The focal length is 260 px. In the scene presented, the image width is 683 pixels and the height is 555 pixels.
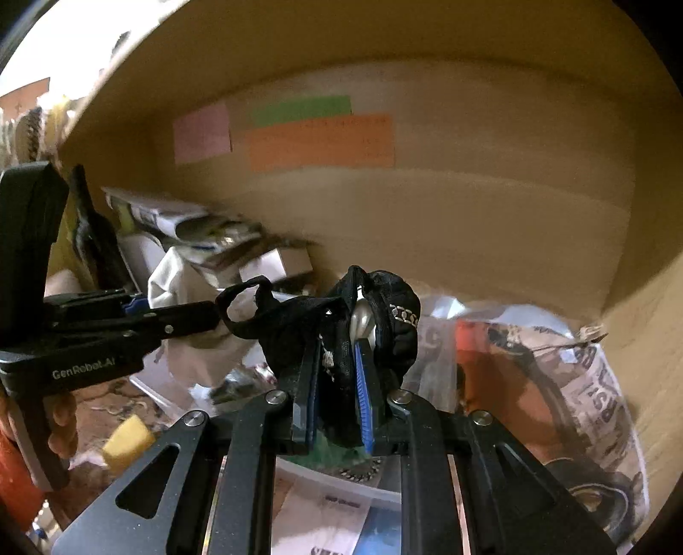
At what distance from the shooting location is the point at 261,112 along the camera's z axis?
289mm

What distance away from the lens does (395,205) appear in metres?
0.291

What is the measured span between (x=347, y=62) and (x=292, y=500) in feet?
1.384

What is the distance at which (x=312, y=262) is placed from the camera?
37.5cm

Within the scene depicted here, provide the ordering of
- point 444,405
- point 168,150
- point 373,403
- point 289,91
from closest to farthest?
point 373,403, point 444,405, point 289,91, point 168,150

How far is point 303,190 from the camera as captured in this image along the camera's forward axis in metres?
0.327

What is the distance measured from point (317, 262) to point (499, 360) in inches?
10.98

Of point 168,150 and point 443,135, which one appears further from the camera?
point 168,150

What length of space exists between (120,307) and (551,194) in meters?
0.412

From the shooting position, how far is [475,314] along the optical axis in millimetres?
305

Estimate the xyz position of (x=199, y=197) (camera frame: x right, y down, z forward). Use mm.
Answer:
(-237, -151, 401)

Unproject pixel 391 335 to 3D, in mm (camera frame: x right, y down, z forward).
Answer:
(27, 25, 123)

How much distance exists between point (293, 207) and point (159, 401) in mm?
282

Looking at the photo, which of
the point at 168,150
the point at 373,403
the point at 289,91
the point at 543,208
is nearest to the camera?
the point at 373,403

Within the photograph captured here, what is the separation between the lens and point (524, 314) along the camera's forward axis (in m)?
0.276

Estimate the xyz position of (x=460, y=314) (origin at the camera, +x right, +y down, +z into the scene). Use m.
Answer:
(0.160, 0.039, 0.309)

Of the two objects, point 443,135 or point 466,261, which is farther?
point 466,261

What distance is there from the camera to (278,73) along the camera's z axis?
0.245m

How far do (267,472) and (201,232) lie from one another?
340 mm

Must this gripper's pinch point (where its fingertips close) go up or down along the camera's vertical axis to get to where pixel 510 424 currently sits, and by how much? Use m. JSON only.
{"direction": "down", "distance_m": 0.101}

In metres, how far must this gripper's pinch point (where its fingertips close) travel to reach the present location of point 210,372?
0.091

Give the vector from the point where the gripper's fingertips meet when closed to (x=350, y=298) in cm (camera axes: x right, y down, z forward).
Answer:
(0.6, -2.9, 0.1)

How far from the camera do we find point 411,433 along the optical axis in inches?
2.50

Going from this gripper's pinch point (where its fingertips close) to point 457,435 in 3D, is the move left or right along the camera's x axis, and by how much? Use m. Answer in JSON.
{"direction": "right", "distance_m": 0.037}

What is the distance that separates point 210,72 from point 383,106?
0.738ft

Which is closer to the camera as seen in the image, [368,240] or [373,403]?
[373,403]

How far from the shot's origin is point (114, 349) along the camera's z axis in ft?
0.262
